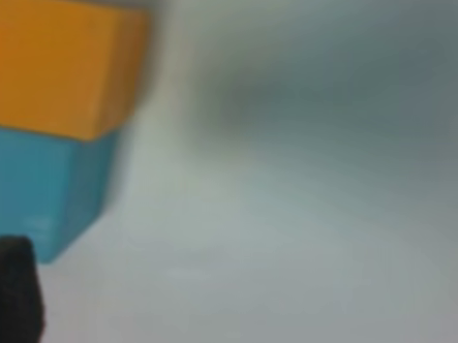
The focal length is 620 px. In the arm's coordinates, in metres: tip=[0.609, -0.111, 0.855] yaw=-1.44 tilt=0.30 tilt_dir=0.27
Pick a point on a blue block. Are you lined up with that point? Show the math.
Blue block: pixel (14, 182)
Spot straight below the gripper: (289, 165)
Offset right in the picture: about -0.084 m
Offset up in the picture: about 0.000 m
Picture right, in the arm's axes = (cos(yaw), sin(yaw)) = (cos(-1.44), sin(-1.44)) = (0.130, -0.991)
Picture up, in the arm's axes = (-sin(yaw), cos(yaw)) = (0.991, 0.130)
Move = offset right * picture right + offset up * picture up = -0.084 * (0.130, -0.991) + 0.000 * (0.991, 0.130) = (-0.011, 0.083) m
Goal = tip + move = (0.609, -0.111) + (-0.011, 0.083) = (0.598, -0.028) m
Length of the move = sqrt((-0.011)^2 + 0.083^2) = 0.084 m
Lined up (within 0.02 m)? 0.084 >= 0.02, so no
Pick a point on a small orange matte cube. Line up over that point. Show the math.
Small orange matte cube: pixel (58, 65)
Spot straight below the gripper: (289, 165)
Offset right in the picture: about -0.070 m
Offset up in the picture: about 0.035 m
Picture right, in the arm's axes = (cos(yaw), sin(yaw)) = (cos(-1.44), sin(-1.44)) = (0.130, -0.991)
Picture up, in the arm's axes = (-sin(yaw), cos(yaw)) = (0.991, 0.130)
Move = offset right * picture right + offset up * picture up = -0.070 * (0.130, -0.991) + 0.035 * (0.991, 0.130) = (0.026, 0.074) m
Goal = tip + move = (0.609, -0.111) + (0.026, 0.074) = (0.635, -0.037) m
Length of the move = sqrt(0.026^2 + 0.074^2) = 0.078 m
Lined up to begin with (within 0.02 m)? 0.078 >= 0.02, so no
